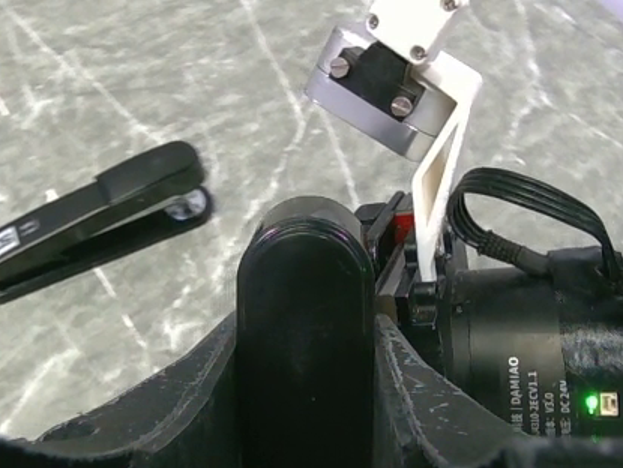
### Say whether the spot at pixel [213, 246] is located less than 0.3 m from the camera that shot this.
nope

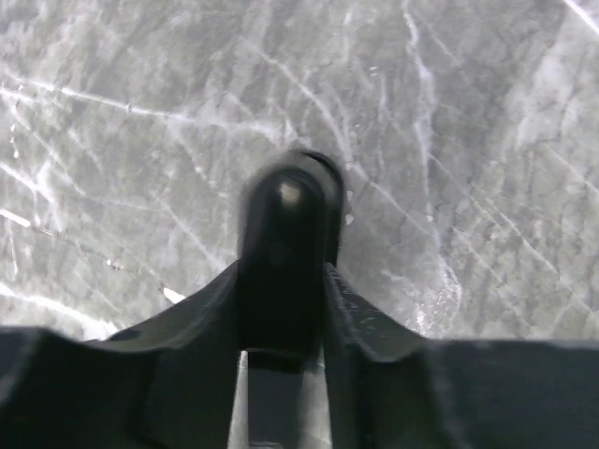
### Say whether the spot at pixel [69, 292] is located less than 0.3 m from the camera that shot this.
yep

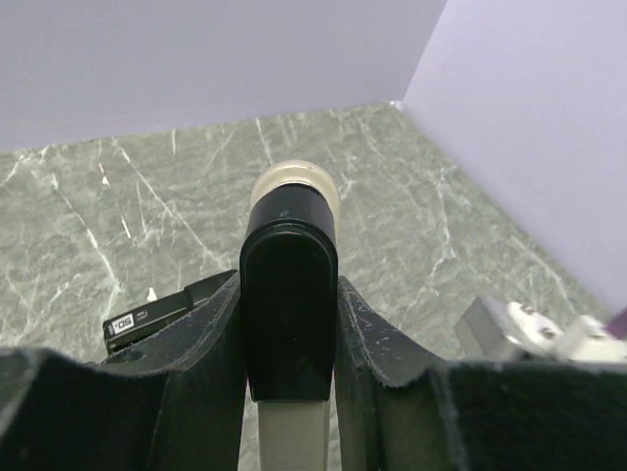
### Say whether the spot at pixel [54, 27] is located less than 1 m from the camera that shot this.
yep

